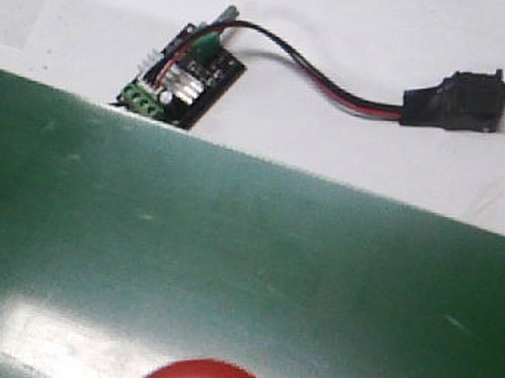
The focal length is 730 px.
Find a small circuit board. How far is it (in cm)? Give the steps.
Position in the image: (180, 80)
Edge pixels: (152, 53), (207, 108)
Span in the image = √((207 - 152)² + (108 - 53)²) = 78 px
True span ≈ 3.4 cm
Depth = focal length · true span / span in the image = 730 · 3.4 / 78 = 31.8 cm
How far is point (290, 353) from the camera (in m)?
0.21
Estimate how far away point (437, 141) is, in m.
0.30
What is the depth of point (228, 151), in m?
0.23
